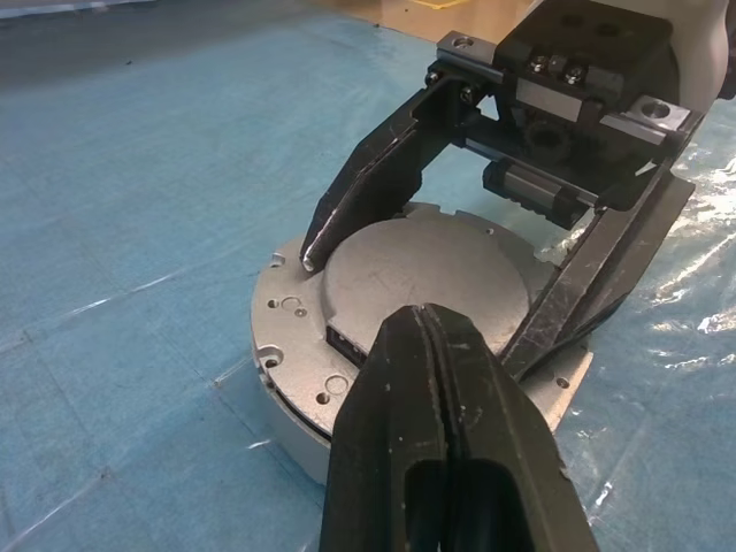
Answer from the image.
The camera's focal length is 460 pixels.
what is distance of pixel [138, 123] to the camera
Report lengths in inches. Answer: Approximately 11.1 inches
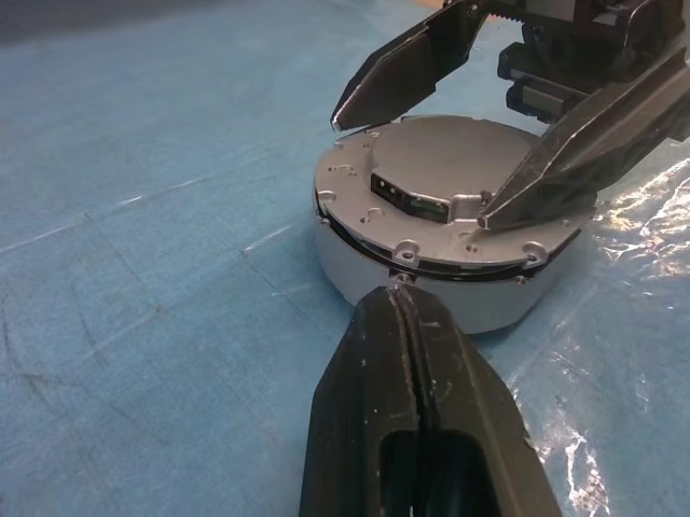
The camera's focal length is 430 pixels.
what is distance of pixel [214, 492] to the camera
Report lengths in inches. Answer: Approximately 4.2 inches
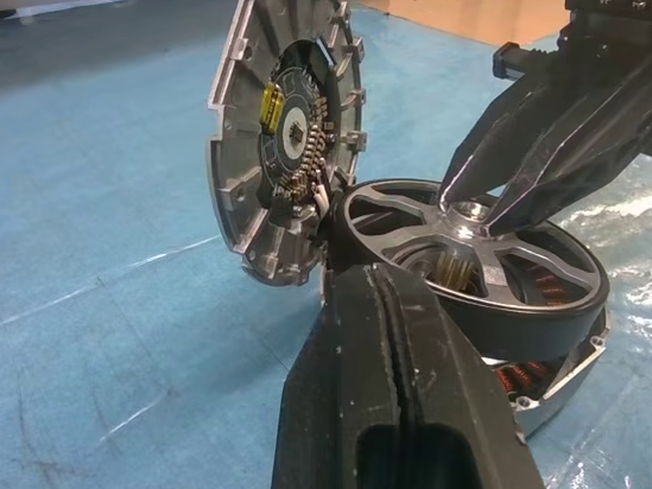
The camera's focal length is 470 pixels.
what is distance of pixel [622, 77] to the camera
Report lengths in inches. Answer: Approximately 5.5 inches
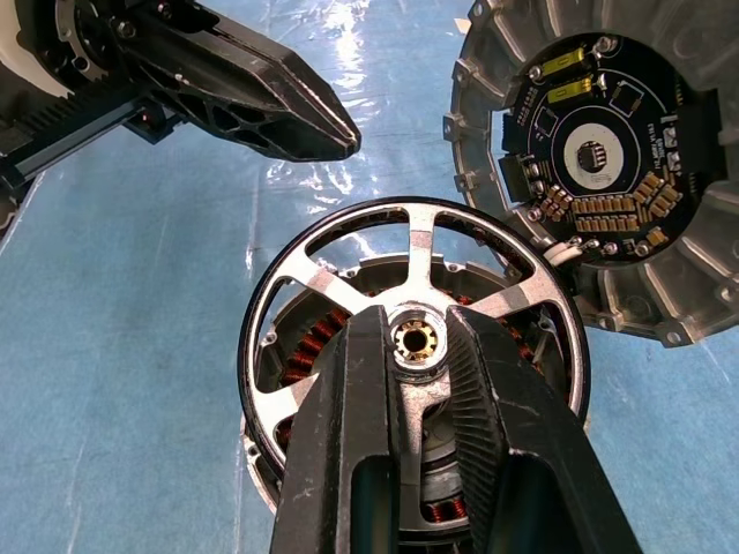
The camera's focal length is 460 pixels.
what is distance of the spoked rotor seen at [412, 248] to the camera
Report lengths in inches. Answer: Approximately 4.3 inches
